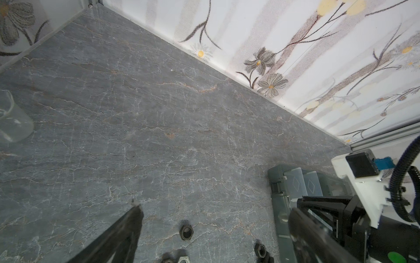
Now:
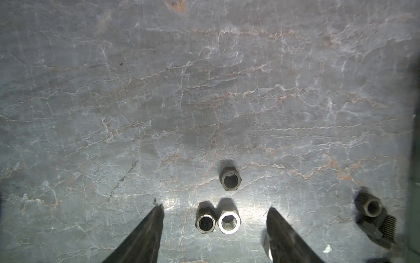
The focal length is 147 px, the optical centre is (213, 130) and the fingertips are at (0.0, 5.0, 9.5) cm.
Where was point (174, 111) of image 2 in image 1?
[158, 186]
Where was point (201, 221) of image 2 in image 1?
out of view
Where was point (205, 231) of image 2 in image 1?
out of view
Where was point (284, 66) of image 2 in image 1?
[216, 169]
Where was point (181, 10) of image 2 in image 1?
[171, 137]
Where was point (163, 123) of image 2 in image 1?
[150, 193]
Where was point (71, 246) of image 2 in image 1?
out of view
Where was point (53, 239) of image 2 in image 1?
out of view
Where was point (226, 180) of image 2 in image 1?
[184, 232]
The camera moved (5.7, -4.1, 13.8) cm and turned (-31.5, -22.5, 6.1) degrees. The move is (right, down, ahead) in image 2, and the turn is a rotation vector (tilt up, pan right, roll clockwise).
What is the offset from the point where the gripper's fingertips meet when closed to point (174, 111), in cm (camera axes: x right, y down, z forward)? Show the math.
Same point in image 1: (158, 186)
Lens distortion: small
With the camera's turn undone = (158, 186) rotated by (31.5, 22.5, -6.1) degrees = (222, 103)
Disparity in x = 222 - 174 = 48 px
Pixels from centre = 222 - 213 = 9 px
Depth = (focal length * move right - pixels from centre * move ahead) / disparity = (147 * 5.7 - 9 * 13.8) / 48 = (837.9 - 124.2) / 48 = 713.7 / 48 = 14.9 cm
Right of the camera = (x - centre x) * depth / focal length = (174 - 213) * 14.9 / 147 = -4.0 cm
Down from the camera = (y - centre y) * depth / focal length = (111 - 130) * 14.9 / 147 = -1.9 cm
Offset = (right, down, depth) - fingertips = (-4.0, -1.9, 14.9) - (0.0, 5.0, 9.5) = (-4.0, -6.9, 5.4) cm
Between the fingers? no
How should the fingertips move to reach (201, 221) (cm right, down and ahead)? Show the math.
Same point in image 1: out of view, so can't triangulate
Estimated depth ≈ 15.6 cm
Right of the camera ≈ -1.3 cm
Down from the camera ≈ 9.1 cm
Offset = (right, down, depth) - fingertips = (-1.3, 9.1, 15.6) - (0.0, 5.0, 9.5) = (-1.3, 4.1, 6.1) cm
Between the fingers? no
